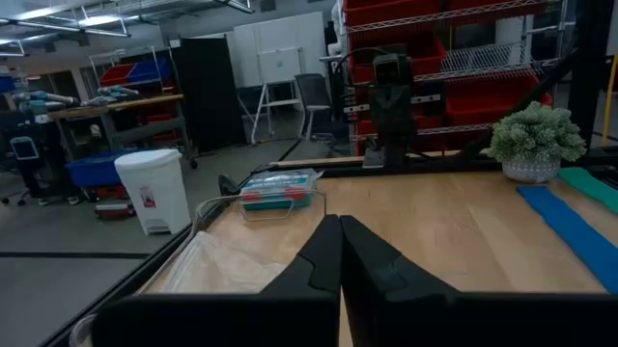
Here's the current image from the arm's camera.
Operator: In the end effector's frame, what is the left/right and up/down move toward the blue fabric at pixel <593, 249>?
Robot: Right: 34.2 cm / down: 16.2 cm
